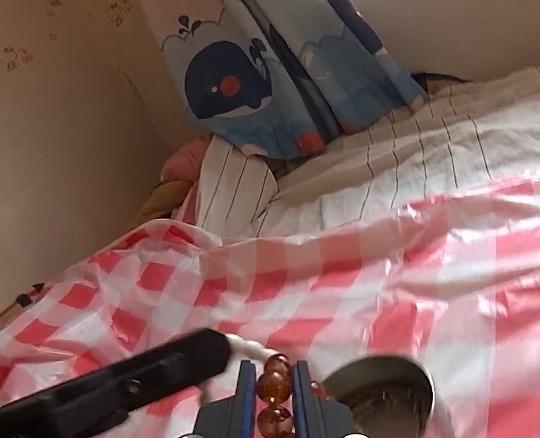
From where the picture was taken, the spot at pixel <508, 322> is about 235 mm away.
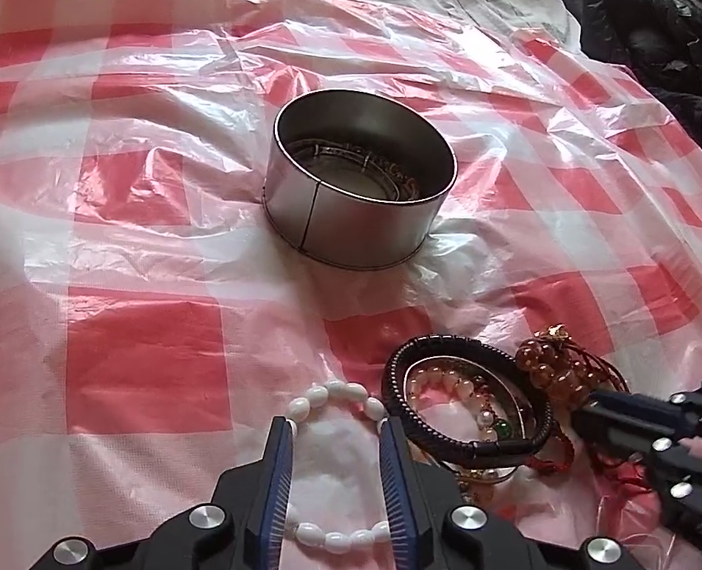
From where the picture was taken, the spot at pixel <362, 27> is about 438 mm away.
